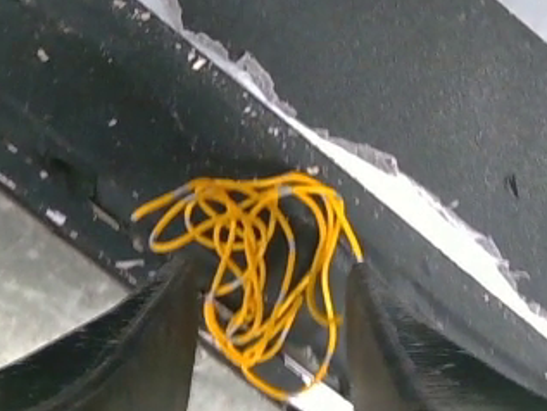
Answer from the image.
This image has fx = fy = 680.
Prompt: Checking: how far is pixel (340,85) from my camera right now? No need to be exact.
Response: 17 cm.

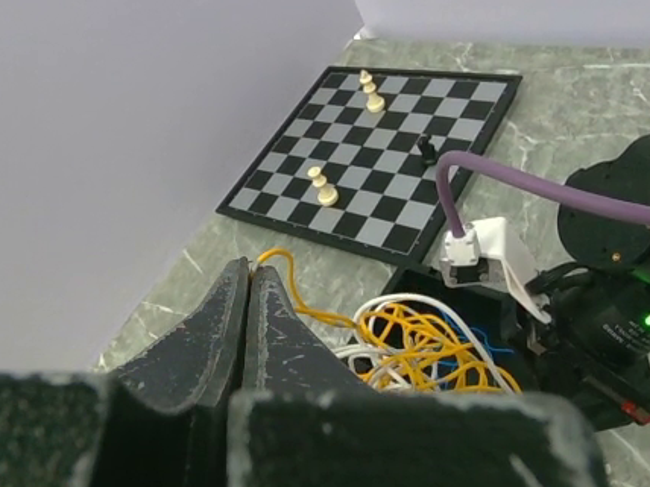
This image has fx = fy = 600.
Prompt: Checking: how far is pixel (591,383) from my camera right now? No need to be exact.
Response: 39 cm.

